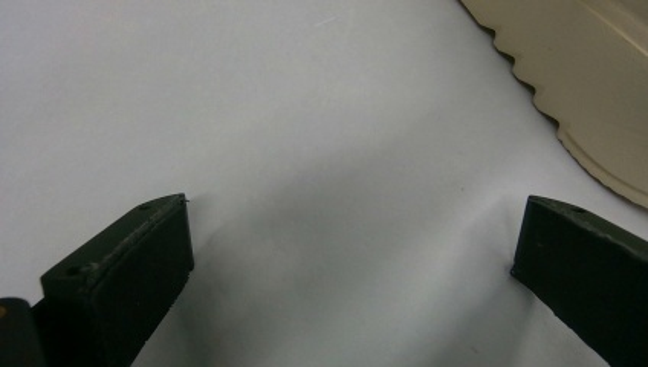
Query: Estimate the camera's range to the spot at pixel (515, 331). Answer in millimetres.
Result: 93 millimetres.
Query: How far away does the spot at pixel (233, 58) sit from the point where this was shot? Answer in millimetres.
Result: 138 millimetres.
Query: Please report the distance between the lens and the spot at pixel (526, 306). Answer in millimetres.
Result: 93 millimetres.
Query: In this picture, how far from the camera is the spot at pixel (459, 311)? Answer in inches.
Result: 3.7 inches.
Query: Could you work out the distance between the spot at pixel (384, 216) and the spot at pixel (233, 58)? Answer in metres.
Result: 0.090 metres.
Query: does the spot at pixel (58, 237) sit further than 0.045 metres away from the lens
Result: Yes.
